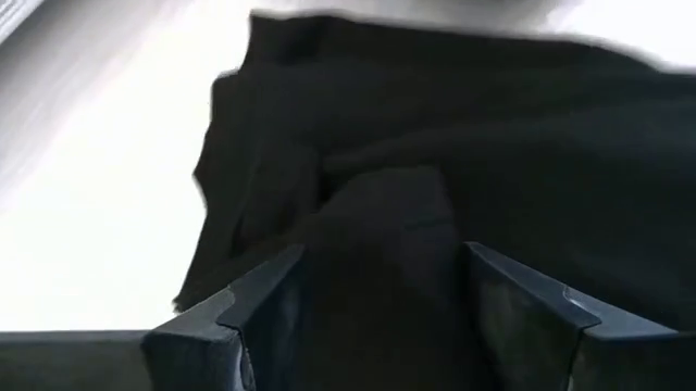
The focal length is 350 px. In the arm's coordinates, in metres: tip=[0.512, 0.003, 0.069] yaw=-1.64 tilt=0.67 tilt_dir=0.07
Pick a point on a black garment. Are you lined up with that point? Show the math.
Black garment: pixel (381, 229)
Spot straight below the gripper: (383, 260)
Error right in the image ~ -0.001 m
Error up in the image ~ 0.009 m
Image right, in the arm's axes = (cos(yaw), sin(yaw)) = (cos(-1.64), sin(-1.64)) = (-0.069, -0.998)
Image up, in the arm's axes = (-sin(yaw), cos(yaw)) = (0.998, -0.069)
Move = error right * image right + error up * image up = -0.001 * (-0.069, -0.998) + 0.009 * (0.998, -0.069) = (0.009, 0.000) m
Target = tip + move = (0.512, 0.003) + (0.009, 0.000) = (0.521, 0.003) m
Length of the move = sqrt(0.009**2 + 0.000**2) = 0.009 m
Lined up (within 0.02 m)? 0.009 < 0.02, so yes
